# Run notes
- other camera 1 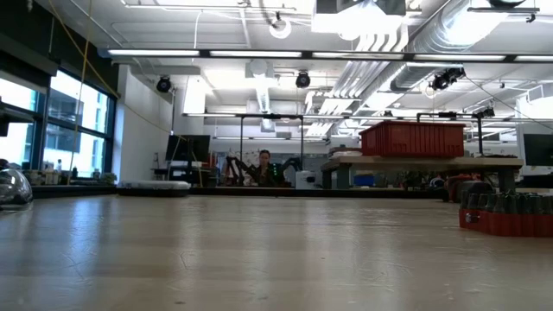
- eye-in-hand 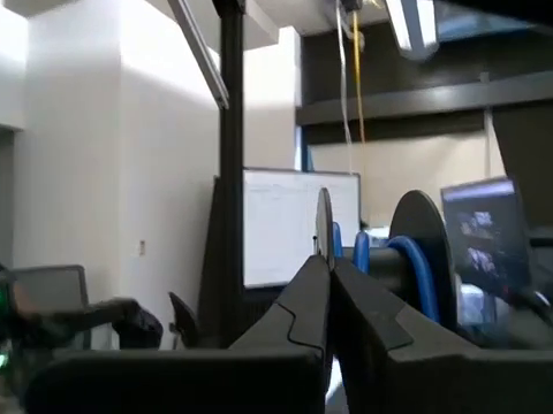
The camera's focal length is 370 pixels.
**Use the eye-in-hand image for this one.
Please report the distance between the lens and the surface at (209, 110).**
11.2 feet.

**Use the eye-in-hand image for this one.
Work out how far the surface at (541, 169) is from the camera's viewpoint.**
9.1 feet.

